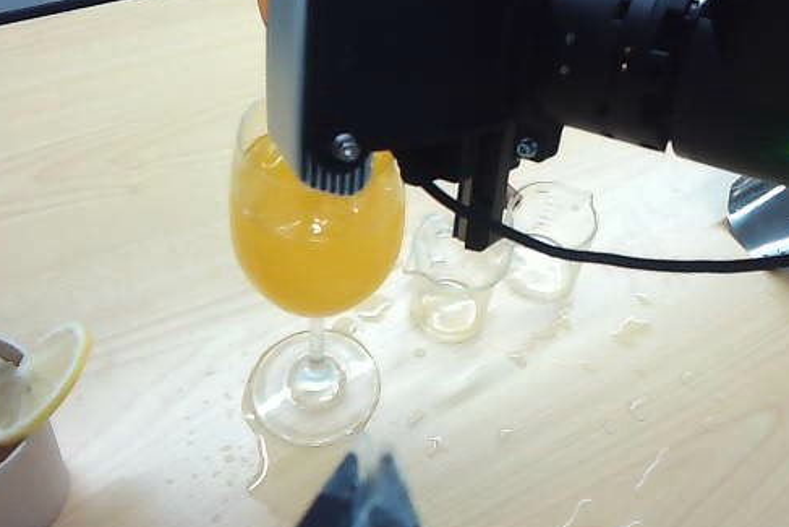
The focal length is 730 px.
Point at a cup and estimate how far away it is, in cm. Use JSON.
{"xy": [457, 278], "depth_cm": 50.0}
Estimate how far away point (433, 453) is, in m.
0.416
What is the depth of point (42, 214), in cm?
50.1
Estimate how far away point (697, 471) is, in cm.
42.8
